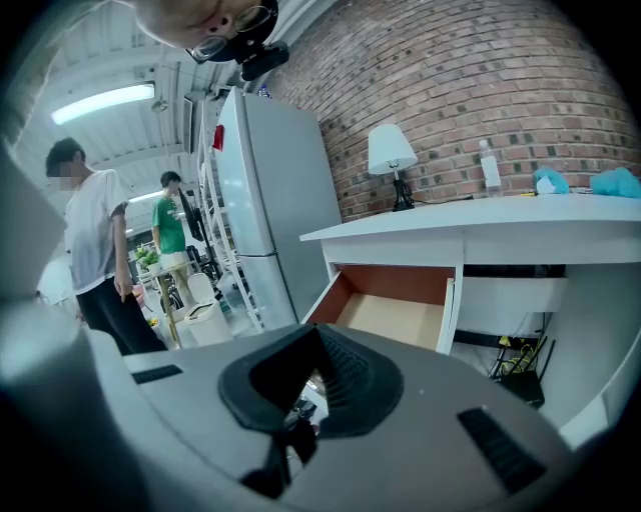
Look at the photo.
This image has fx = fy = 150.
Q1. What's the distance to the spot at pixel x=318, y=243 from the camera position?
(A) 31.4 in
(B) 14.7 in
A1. (A)

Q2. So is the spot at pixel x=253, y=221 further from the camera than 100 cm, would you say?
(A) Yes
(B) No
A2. (B)

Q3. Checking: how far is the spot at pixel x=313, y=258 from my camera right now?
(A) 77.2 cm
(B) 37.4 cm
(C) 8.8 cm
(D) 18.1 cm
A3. (A)

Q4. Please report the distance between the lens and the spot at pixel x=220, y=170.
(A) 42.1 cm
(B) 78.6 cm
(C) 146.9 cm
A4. (B)

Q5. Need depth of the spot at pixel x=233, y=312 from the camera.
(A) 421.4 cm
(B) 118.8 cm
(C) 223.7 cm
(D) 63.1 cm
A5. (B)

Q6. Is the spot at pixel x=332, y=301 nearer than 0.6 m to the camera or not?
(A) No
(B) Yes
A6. (B)

